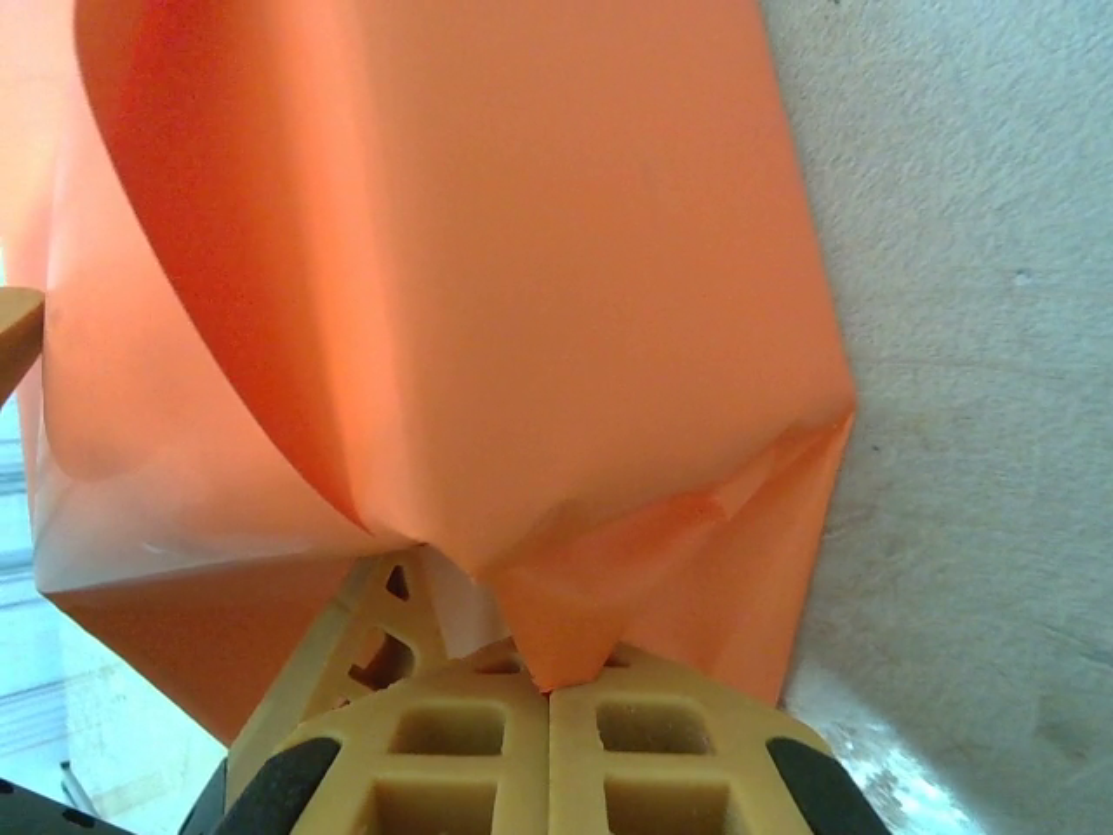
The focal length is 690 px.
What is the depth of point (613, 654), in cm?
8.2
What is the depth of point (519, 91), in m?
0.07
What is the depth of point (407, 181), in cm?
6.2
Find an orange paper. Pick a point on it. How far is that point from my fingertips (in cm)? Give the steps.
Where the fingertips would meet: at (557, 660), depth ≈ 9.4 cm
Orange paper: at (458, 277), depth ≈ 6.4 cm
Ahead = object depth - fingertip depth = 6.4 - 9.4 = -3.0 cm
Right of the fingertips ≈ -0.9 cm
Down from the fingertips ≈ -4.6 cm
Distance = √(ahead² + right² + down²) = √((-3.0)² + (-0.9)² + (-4.6)²) = 5.6 cm
